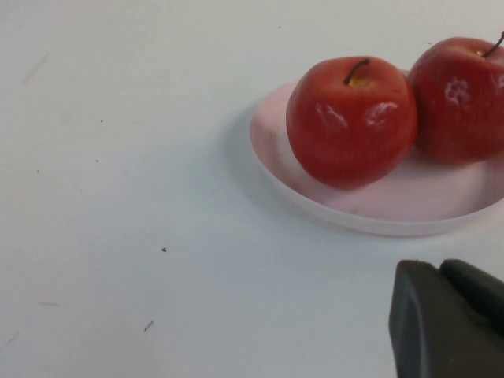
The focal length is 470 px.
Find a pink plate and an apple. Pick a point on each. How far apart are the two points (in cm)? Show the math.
Pink plate: at (426, 197), depth ≈ 30.6 cm
Apple: at (352, 121), depth ≈ 26.4 cm
Offset in the image plane ≈ 7.0 cm
Depth offset = 30.6 - 26.4 = 4.2 cm
Total distance = √(offset in the image plane² + depth offset²) = √(7.0² + 4.2²) = 8.2 cm
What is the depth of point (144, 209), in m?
0.31
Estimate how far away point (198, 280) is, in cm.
26.6
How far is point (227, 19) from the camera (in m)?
0.53
